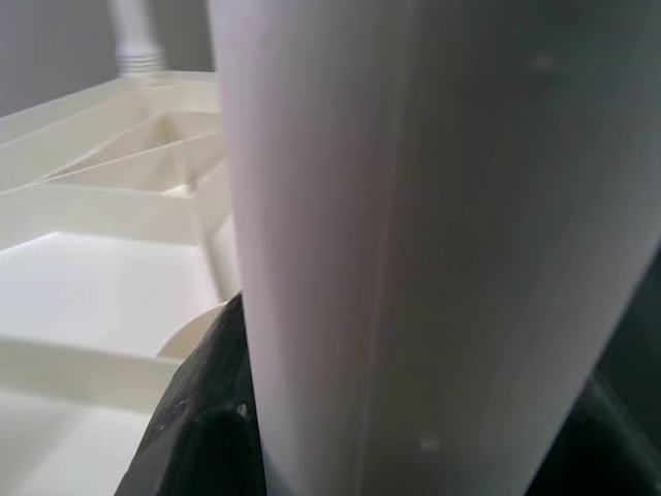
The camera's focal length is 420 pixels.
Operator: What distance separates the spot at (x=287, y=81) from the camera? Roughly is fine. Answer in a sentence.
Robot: The camera is separated from the spot at (x=287, y=81) by 5 cm.
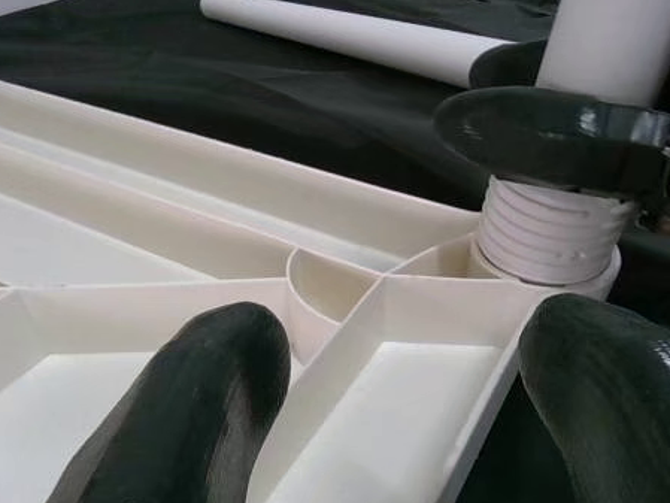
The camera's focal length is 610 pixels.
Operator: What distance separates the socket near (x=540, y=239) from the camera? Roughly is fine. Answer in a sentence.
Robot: The camera is separated from the socket near (x=540, y=239) by 20 cm.
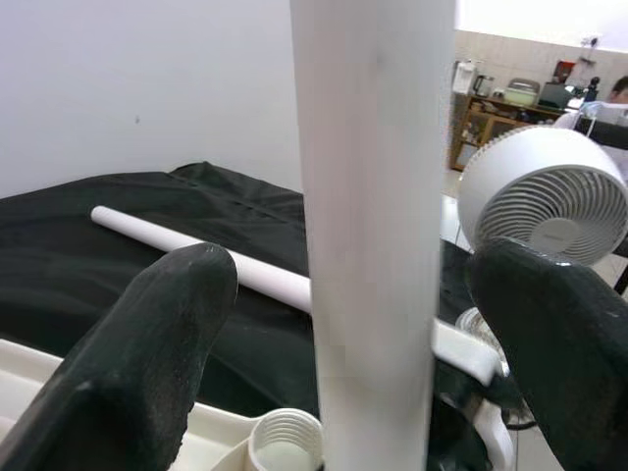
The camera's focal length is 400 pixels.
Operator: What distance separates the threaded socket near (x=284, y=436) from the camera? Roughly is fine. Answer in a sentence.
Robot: The camera is separated from the threaded socket near (x=284, y=436) by 26 cm.
